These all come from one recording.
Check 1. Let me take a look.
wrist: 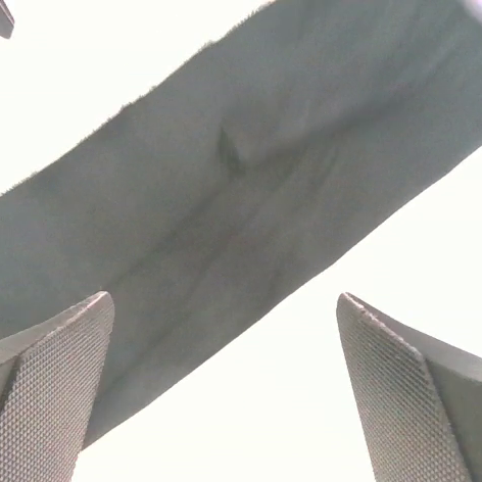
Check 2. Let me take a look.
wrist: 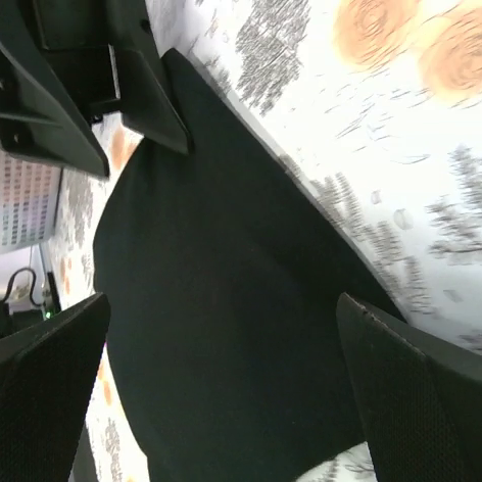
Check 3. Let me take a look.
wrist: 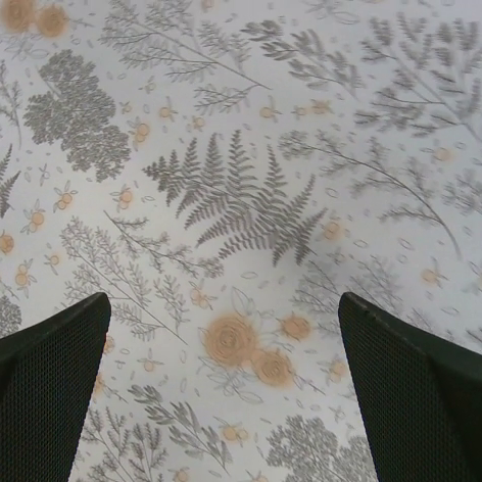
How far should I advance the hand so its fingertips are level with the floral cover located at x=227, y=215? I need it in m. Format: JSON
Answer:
{"estimate_m": 0.153}
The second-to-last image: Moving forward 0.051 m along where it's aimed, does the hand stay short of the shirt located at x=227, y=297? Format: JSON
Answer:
{"estimate": false}
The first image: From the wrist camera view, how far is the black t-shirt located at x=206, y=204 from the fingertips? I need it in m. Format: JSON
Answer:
{"estimate_m": 0.213}
